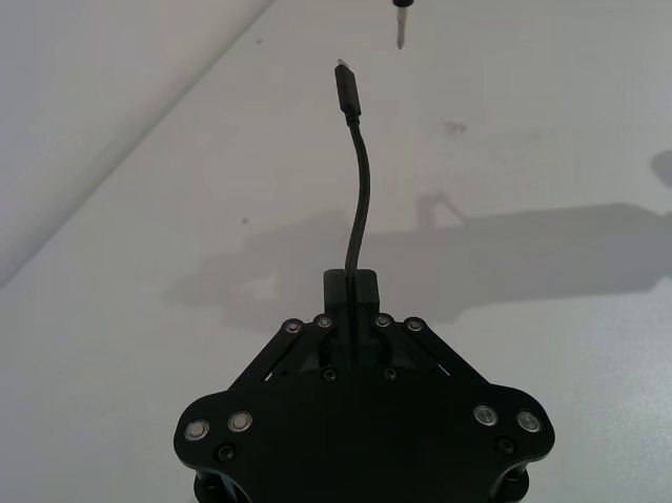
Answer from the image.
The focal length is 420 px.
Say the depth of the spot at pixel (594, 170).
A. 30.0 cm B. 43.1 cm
A
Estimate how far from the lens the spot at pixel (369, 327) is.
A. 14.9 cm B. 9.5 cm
A
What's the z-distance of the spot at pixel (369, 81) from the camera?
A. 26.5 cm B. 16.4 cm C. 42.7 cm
C
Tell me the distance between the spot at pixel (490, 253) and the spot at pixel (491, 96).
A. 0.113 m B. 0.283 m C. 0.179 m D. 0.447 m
C
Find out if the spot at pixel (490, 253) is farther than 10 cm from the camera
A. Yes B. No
A
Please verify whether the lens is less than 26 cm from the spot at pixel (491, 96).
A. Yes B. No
B
